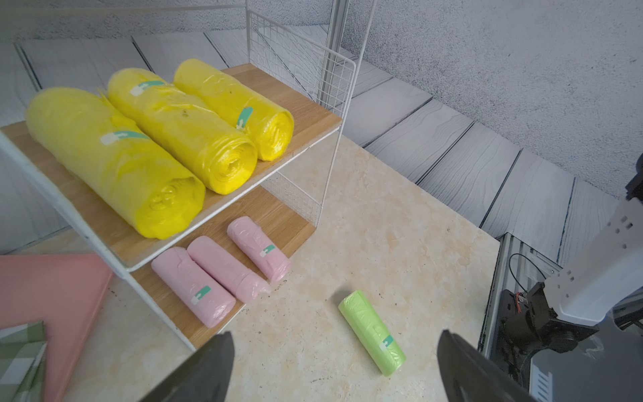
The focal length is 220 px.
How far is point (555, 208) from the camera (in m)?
0.587
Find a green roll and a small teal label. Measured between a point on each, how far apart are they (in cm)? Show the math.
Green roll: pixel (369, 328), depth ≈ 37.2 cm
Small teal label: pixel (246, 112), depth ≈ 21.6 cm
Gap across the image ≈ 30.6 cm
Depth gap = 37.2 - 21.6 = 15.6 cm
Total distance = sqrt(gap across the image^2 + depth gap^2) = sqrt(30.6^2 + 15.6^2) = 34.3 cm
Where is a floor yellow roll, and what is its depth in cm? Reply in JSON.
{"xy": [92, 138], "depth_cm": 15.6}
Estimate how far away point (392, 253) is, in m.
0.526
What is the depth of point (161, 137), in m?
0.186
